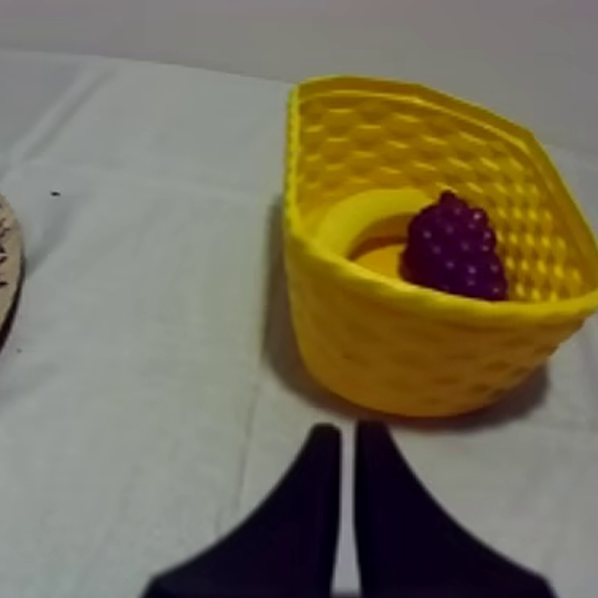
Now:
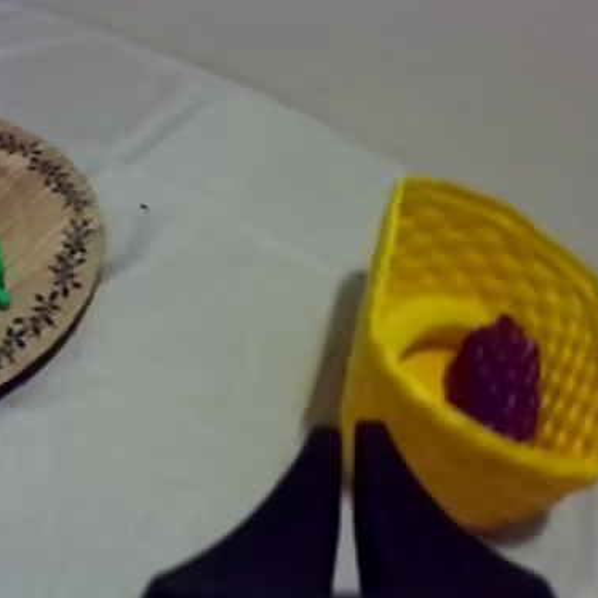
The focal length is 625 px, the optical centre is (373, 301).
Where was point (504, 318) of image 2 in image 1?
[445, 195]
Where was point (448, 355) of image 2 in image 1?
[399, 247]
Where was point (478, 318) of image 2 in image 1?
[419, 203]
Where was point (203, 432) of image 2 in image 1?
[162, 389]
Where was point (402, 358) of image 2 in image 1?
[349, 262]
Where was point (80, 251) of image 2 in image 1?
[0, 252]
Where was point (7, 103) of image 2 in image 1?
out of view
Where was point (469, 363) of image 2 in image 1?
[419, 247]
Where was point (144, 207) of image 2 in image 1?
[55, 193]
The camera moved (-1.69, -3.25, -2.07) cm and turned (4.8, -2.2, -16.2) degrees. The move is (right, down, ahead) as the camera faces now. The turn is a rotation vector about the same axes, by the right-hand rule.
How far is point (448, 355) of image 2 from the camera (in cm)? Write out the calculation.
In image 1: (399, 247)
Lens distortion: small
With the camera's turn undone = (399, 247) rotated by (-4.8, 2.2, 16.2) degrees = (429, 311)
Parallax in y = 311 - 355 = -44 px
Pixels from centre = 311 - 301 = 10 px
Depth = (focal length * move down - pixels from centre * move ahead) / parallax = (625 * (-3.25) - 10 * (-2.07)) / (-44) = (-2031.25 - (-20.7)) / (-44) = -2010.55 / (-44) = 45.7 cm
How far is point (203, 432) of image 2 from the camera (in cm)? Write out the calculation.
In image 1: (162, 389)
Lens distortion: too large to triangulate
Depth ≈ 33.6 cm
